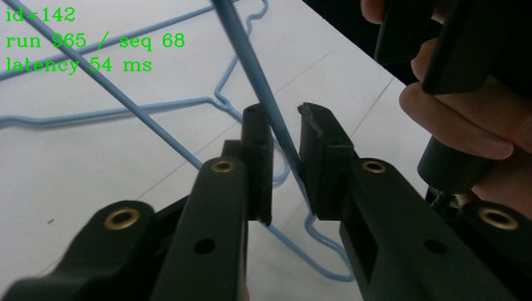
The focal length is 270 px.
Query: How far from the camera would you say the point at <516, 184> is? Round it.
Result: ~0.11 meters.
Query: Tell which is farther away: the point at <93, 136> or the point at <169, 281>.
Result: The point at <93, 136>.
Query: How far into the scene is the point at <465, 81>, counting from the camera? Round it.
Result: ~0.08 meters.
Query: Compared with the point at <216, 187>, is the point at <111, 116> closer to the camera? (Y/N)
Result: N.
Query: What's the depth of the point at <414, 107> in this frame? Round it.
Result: ~0.11 meters.
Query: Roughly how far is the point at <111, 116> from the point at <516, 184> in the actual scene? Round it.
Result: ~0.24 meters.
